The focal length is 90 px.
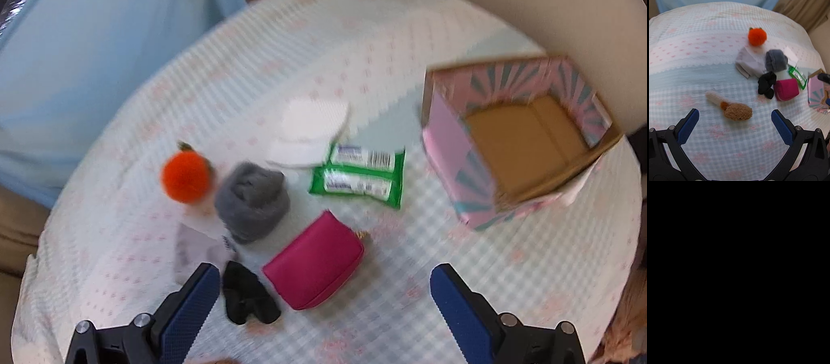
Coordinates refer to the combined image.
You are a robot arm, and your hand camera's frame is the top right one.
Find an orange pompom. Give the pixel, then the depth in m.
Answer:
(757, 36), 0.267 m

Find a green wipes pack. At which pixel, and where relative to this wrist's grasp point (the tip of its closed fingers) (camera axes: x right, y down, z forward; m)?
(797, 75), offset (0.266, -0.091, 0.182)

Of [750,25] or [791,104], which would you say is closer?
[791,104]

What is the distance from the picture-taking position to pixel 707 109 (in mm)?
211

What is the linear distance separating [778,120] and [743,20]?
1.633 ft

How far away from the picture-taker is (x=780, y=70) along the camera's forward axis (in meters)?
0.273

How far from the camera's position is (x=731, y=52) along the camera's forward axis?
0.906ft

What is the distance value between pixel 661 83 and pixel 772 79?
35.5cm

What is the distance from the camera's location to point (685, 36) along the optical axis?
250mm

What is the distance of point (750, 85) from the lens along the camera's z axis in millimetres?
259

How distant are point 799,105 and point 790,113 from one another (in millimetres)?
63

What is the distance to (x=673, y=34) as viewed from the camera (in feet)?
0.778

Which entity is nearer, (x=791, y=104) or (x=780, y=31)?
(x=791, y=104)

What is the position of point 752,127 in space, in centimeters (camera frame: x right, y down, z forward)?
(3.7, 10.3, 22.6)

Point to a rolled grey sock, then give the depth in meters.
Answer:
(775, 60), 0.259 meters

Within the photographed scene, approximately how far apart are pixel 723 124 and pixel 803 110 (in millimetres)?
322

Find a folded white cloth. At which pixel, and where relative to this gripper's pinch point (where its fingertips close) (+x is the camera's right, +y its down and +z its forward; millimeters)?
[749,62], offset (39, -117, 128)

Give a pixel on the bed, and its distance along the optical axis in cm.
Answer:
[679, 58], 22.4 cm

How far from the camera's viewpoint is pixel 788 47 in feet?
1.280

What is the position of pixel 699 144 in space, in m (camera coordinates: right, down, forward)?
(-0.104, 0.144, 0.178)

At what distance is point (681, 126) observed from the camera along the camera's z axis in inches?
2.62

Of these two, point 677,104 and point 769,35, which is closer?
point 677,104

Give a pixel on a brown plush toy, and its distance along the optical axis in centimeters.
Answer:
[738, 112], 19.4 centimeters
